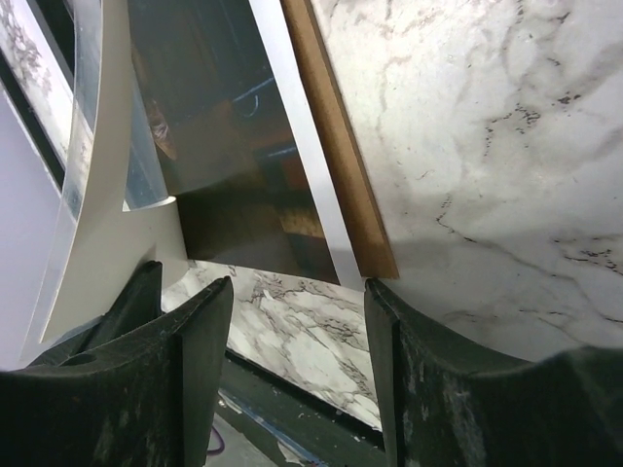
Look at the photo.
Q1. Does the hand's line of travel pass the brown backing board at (355, 197) at a distance of 1.8cm or less?
A1. no

